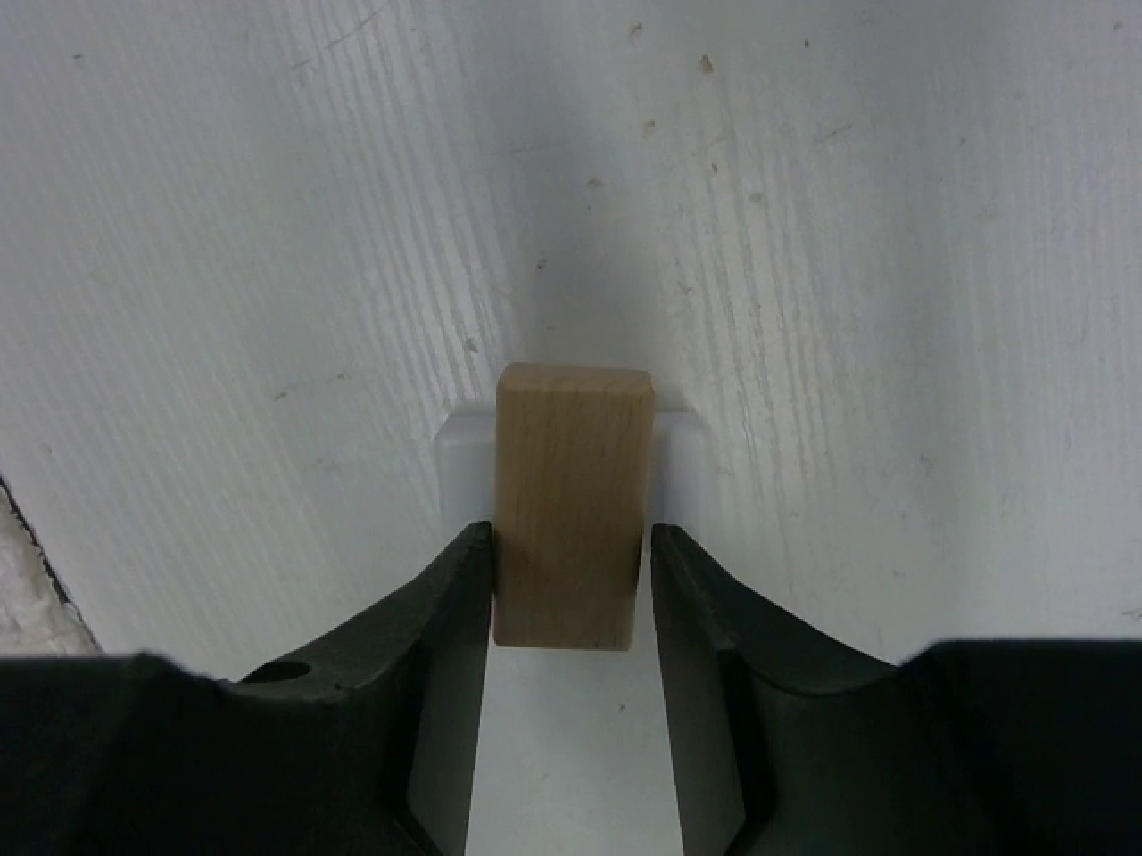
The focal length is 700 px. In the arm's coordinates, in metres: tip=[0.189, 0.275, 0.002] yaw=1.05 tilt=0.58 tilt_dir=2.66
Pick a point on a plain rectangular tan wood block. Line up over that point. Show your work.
Plain rectangular tan wood block: pixel (573, 427)
Spot straight below the gripper: (578, 523)
Gap right in the picture: about -0.001 m
Gap up in the picture: about 0.025 m
Picture right, in the arm's axes = (cos(yaw), sin(yaw)) = (cos(1.05), sin(1.05)) = (0.498, 0.867)
Picture up, in the arm's axes = (-sin(yaw), cos(yaw)) = (-0.867, 0.498)
Move = gap right * picture right + gap up * picture up = -0.001 * (0.498, 0.867) + 0.025 * (-0.867, 0.498) = (-0.022, 0.012) m
Goal = tip + move = (0.189, 0.275) + (-0.022, 0.012) = (0.167, 0.287) m
Distance to move = sqrt((-0.022)^2 + 0.012^2) = 0.025 m
Lined up already (within 0.02 m)? 0.025 >= 0.02, so no
